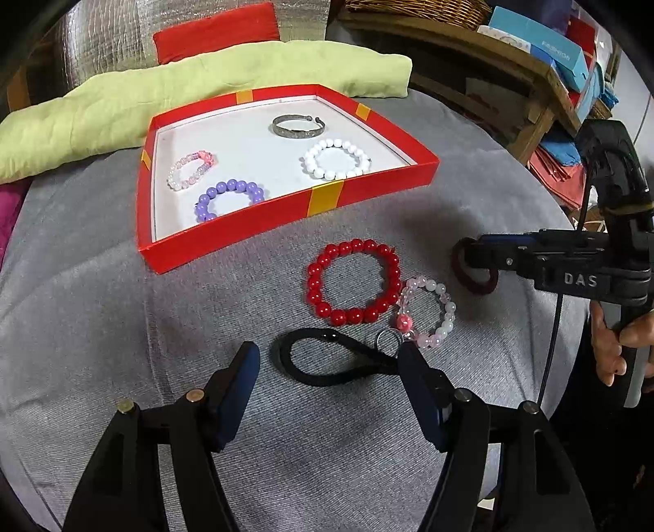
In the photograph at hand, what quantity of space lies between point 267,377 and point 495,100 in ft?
3.149

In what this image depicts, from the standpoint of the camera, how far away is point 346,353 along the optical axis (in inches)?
5.27

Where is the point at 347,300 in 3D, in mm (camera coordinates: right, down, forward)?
(13, 12, 150)

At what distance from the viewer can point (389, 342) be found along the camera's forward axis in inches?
5.47

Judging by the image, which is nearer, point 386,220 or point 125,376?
point 125,376

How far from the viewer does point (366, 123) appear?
0.885 feet

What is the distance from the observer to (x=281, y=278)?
15.5 centimetres

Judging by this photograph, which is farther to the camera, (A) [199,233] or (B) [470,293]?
(B) [470,293]

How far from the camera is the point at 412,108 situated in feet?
1.309

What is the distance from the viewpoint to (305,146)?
234 millimetres

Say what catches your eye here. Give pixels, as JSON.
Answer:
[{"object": "adjoining pale pink beaded bracelet", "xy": [429, 311]}, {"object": "blue box", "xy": [543, 41]}]

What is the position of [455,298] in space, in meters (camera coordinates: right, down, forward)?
(0.090, 0.012, 0.159)

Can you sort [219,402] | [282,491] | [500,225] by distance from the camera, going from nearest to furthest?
[219,402] < [282,491] < [500,225]

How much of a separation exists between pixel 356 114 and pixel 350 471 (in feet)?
1.195

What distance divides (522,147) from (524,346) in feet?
2.127

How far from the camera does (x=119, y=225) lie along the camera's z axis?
168 mm

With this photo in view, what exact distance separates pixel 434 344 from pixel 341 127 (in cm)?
26.7

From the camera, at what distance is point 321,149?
22.5cm
